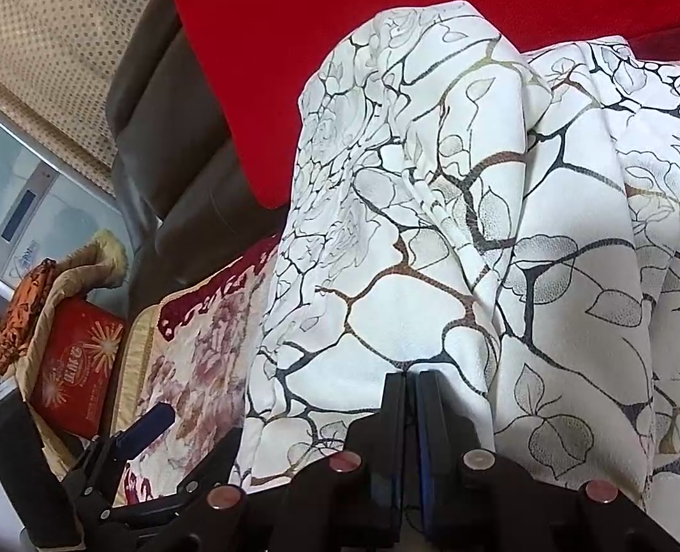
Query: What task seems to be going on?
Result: Handling or folding fabric
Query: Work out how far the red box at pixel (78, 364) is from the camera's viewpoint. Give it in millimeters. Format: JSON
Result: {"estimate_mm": 723}
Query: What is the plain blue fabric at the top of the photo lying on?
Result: The plain fabric at the top is red, not blue, and it seems to be lying on the brown leather furniture.
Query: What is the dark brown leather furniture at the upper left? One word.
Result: Sofa
